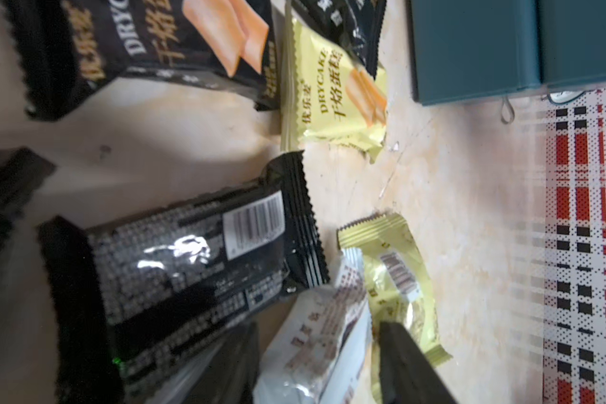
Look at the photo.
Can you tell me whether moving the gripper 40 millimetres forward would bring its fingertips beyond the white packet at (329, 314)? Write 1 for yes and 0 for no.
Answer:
1
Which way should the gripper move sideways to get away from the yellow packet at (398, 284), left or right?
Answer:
left
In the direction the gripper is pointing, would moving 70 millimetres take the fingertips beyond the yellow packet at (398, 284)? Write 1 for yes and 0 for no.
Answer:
1
